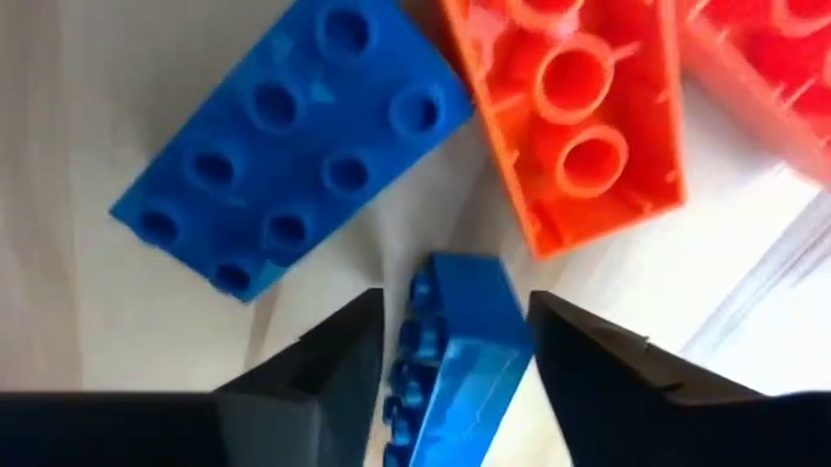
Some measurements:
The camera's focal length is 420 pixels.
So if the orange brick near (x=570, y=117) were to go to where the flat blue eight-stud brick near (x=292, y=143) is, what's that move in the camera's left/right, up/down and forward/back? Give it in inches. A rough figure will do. 2 in to the left; 0 in down; 0 in back.
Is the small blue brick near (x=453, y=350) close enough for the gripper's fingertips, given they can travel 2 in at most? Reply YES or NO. YES.
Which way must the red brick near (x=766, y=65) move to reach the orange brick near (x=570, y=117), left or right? Left.
